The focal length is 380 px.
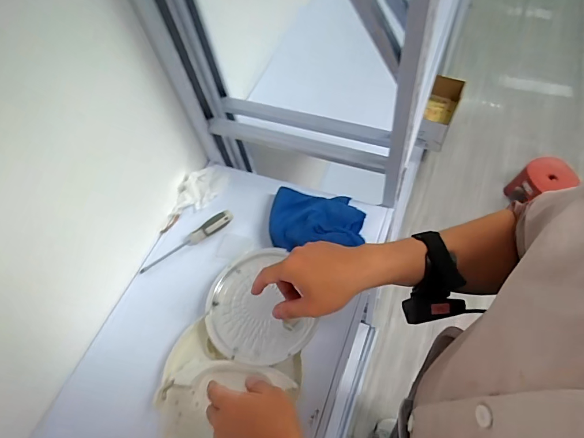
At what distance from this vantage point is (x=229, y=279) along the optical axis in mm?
636

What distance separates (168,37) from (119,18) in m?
0.071

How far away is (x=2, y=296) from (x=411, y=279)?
0.722 metres

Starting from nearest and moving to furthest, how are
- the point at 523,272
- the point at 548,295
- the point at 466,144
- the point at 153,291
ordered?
the point at 548,295, the point at 523,272, the point at 153,291, the point at 466,144

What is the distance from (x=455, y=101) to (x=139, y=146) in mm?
1701

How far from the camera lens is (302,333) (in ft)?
1.873

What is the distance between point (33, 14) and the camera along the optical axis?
23.09 inches

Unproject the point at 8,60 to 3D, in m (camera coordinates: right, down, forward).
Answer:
(-0.449, -0.253, 0.634)

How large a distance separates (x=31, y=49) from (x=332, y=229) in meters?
0.558

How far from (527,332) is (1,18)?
0.782 metres

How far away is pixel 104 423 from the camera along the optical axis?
58.6 cm

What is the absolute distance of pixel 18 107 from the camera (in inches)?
26.55

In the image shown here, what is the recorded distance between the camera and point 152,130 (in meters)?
0.737

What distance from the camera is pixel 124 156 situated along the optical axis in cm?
75.4

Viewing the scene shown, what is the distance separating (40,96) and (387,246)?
634 mm

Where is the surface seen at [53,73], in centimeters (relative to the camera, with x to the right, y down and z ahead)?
(-39.2, -24.1, 65.2)

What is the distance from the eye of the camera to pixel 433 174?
6.797ft

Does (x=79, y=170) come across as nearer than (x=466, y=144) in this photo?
Yes

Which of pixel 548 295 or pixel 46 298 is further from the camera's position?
pixel 46 298

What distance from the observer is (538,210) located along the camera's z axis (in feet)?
1.297

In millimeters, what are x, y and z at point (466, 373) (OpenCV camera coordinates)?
(152, 134, 317)

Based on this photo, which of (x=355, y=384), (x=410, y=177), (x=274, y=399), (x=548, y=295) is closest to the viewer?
(x=548, y=295)

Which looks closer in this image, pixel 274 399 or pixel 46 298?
pixel 274 399
